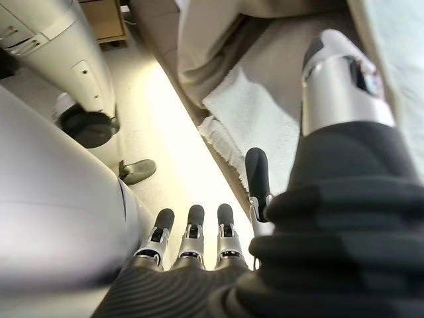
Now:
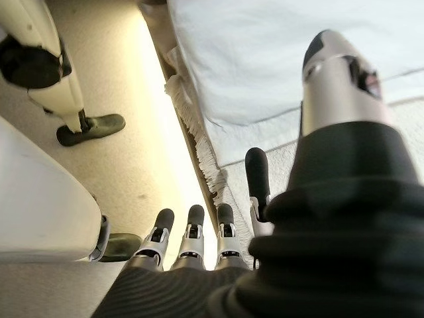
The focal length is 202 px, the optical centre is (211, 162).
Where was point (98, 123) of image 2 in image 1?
[133, 170]
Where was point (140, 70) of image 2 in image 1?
[164, 118]
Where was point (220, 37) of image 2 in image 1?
[255, 88]
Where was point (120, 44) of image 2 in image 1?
[142, 97]
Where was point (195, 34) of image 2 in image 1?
[229, 87]
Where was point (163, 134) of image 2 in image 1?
[193, 172]
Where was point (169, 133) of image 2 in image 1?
[199, 171]
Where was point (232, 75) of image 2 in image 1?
[270, 117]
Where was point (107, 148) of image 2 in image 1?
[143, 192]
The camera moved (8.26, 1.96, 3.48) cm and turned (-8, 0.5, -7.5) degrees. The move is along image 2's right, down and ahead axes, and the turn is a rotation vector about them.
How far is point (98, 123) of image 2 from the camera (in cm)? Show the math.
In image 1: (133, 170)
Lens distortion: small
With the camera's turn undone = (133, 170) rotated by (8, -0.5, 7.5) degrees = (132, 131)
Parallax in x = 132 − 98 = 34 px
Pixels from centre = 132 − 211 = -79 px
Depth = (focal length × move right − pixels from centre × move ahead) / parallax = (202 × 8.26 − (-79) × 3.48) / 34 = (1668.52 − (-274.92)) / 34 = 1943.44 / 34 = 57.2 cm
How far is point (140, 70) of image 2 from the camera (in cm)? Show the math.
In image 1: (164, 118)
Lens distortion: small
With the camera's turn undone = (164, 118) rotated by (8, -0.5, 7.5) degrees = (168, 81)
Parallax in x = 168 − 140 = 28 px
Pixels from centre = 168 − 211 = -43 px
Depth = (focal length × move right − pixels from centre × move ahead) / parallax = (202 × 8.26 − (-43) × 3.48) / 28 = (1668.52 − (-149.64)) / 28 = 1818.16 / 28 = 64.9 cm
